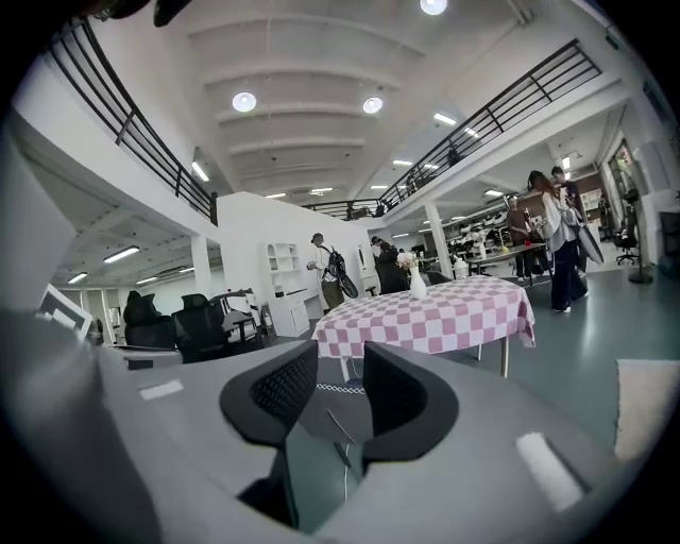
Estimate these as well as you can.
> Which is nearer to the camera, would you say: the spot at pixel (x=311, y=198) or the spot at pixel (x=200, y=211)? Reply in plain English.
Measured from the camera, the closer of the spot at pixel (x=311, y=198) and the spot at pixel (x=200, y=211) is the spot at pixel (x=200, y=211).
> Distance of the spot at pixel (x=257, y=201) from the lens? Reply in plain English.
The distance between the lens and the spot at pixel (x=257, y=201) is 3.68 meters.
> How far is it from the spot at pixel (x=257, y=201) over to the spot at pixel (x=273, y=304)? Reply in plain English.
As the crow flies, the spot at pixel (x=257, y=201) to the spot at pixel (x=273, y=304) is 2.62 meters.
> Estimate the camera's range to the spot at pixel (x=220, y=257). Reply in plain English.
The distance from the camera to the spot at pixel (x=220, y=257) comes out to 3.88 meters.
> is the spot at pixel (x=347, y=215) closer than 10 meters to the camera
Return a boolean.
True
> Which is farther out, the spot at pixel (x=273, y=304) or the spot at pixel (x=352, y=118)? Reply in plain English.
Seen from the camera, of the spot at pixel (x=273, y=304) and the spot at pixel (x=352, y=118) the further one is the spot at pixel (x=352, y=118).
